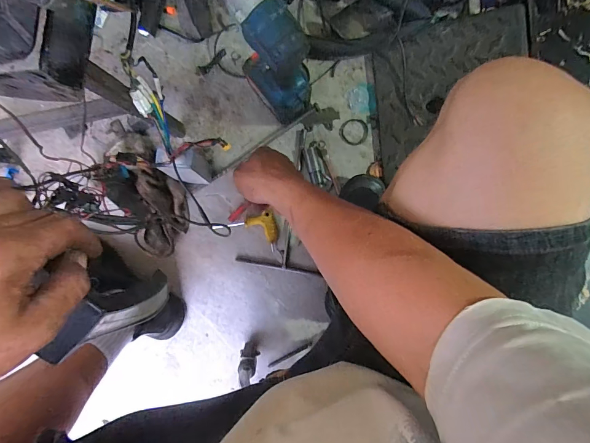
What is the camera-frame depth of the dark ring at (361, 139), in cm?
68.7
